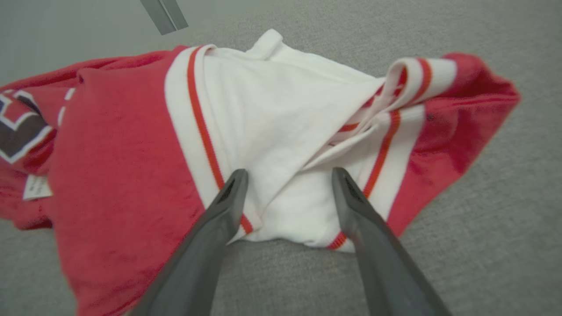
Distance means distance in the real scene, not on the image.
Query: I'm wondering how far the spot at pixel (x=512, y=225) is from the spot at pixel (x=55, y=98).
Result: ~0.238 meters.
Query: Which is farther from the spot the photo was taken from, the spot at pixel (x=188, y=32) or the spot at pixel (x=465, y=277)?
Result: The spot at pixel (x=188, y=32).
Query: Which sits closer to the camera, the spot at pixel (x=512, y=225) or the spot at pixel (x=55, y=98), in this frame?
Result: The spot at pixel (x=512, y=225).
